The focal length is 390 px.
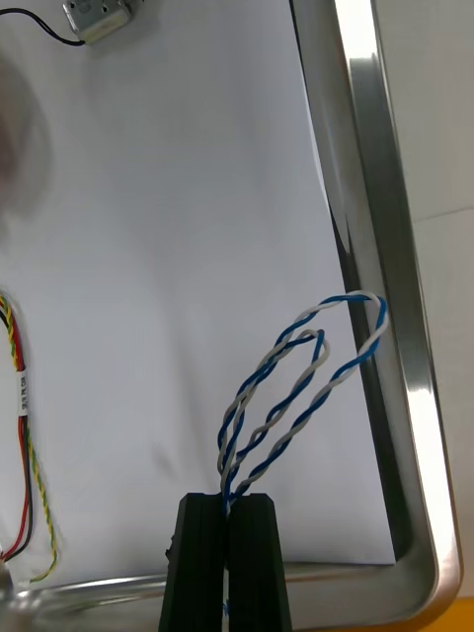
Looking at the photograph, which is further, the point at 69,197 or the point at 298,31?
the point at 69,197

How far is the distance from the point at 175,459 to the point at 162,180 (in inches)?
5.11

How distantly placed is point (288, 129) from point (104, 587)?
24.9 centimetres

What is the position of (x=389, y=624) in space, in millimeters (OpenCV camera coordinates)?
(71, 137, 171)

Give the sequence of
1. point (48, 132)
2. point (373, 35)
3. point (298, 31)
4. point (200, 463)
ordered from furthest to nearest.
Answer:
point (200, 463) > point (48, 132) > point (298, 31) > point (373, 35)

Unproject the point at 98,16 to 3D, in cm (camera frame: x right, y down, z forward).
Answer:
(-4.5, -10.4, 13.4)

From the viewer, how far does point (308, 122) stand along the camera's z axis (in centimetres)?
14.4

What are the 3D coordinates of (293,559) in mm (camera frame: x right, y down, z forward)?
(33, 125, 198)

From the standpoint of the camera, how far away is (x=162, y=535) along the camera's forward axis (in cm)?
20.4

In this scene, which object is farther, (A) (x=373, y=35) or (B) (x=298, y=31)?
(B) (x=298, y=31)

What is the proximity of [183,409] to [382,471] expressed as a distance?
9.6 cm

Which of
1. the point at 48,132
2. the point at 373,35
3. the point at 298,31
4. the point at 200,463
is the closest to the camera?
the point at 373,35

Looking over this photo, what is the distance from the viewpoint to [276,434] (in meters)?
0.180

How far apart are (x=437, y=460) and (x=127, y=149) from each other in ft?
0.559

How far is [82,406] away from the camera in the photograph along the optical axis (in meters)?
0.188

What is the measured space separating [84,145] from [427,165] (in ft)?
0.443

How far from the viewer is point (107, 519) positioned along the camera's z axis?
8.09 inches

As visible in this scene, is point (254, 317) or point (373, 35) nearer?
point (373, 35)

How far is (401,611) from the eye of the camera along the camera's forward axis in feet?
0.559

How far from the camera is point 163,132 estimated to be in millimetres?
151

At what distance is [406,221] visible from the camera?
126 mm

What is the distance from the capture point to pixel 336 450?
0.587ft

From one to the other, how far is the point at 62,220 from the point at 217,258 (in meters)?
0.068
